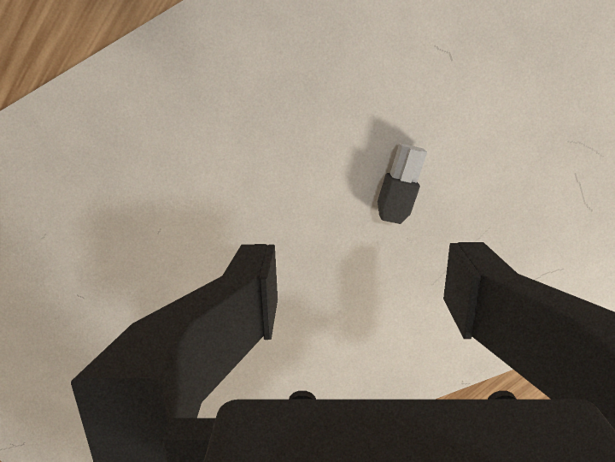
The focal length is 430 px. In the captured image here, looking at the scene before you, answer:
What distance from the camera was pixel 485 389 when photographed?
0.261 meters

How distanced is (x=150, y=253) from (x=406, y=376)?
0.160 meters

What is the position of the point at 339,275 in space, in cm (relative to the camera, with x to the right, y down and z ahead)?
(1.7, 2.3, 22.8)

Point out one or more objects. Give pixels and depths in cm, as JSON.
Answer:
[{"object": "plug", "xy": [401, 184], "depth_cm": 19.6}]

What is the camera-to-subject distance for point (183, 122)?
0.641ft

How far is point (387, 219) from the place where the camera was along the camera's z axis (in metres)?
0.204

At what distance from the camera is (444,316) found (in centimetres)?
23.9

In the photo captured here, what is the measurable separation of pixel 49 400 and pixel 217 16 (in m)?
0.237

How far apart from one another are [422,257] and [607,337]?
135 mm

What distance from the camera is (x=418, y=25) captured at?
18.1 cm

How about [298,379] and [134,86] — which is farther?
[298,379]

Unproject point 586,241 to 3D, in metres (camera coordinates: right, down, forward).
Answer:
(0.143, 0.005, 0.222)

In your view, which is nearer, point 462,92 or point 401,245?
point 462,92

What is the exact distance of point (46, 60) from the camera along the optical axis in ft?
0.606

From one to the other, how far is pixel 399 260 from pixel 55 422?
23.0cm

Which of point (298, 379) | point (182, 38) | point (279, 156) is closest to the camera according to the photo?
point (182, 38)

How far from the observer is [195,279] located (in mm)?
227

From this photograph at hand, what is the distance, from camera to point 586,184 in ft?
0.688
